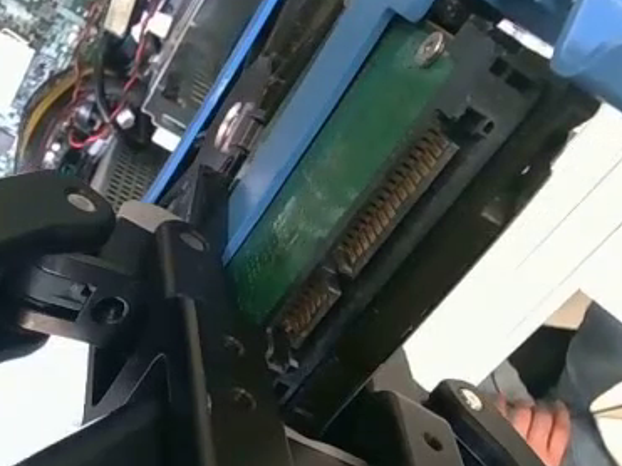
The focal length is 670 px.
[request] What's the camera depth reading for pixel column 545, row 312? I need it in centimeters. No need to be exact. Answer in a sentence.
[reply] The distance from the camera to pixel column 545, row 312 is 55 centimetres.
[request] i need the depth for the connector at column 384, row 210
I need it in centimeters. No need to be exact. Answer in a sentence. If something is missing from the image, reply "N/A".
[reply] Looking through the camera, the connector at column 384, row 210 is about 10 centimetres away.
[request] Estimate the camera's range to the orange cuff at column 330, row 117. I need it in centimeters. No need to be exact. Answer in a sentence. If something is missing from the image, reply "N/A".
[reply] N/A
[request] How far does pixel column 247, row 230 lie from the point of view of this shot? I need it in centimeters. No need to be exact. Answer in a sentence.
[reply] The distance from the camera to pixel column 247, row 230 is 13 centimetres.
